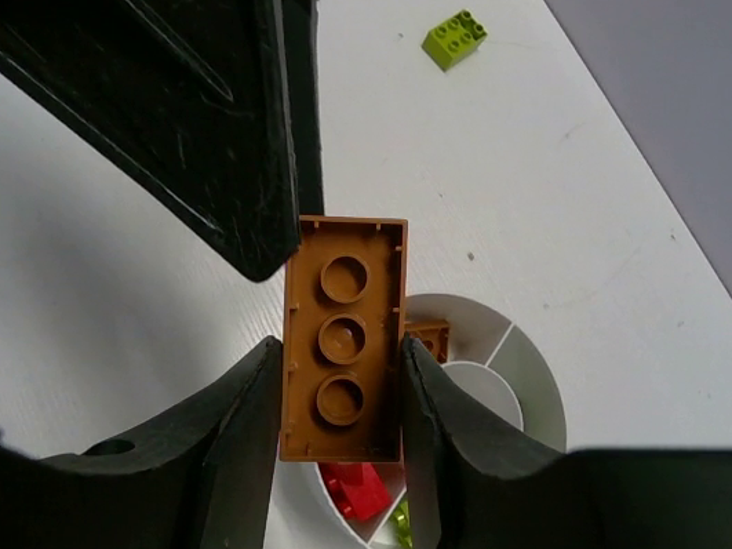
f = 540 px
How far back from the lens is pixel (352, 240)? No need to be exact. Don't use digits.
six inches
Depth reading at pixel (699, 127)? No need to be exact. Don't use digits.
eighteen inches
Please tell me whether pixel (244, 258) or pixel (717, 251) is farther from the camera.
pixel (717, 251)
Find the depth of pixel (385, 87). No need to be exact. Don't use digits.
eighteen inches
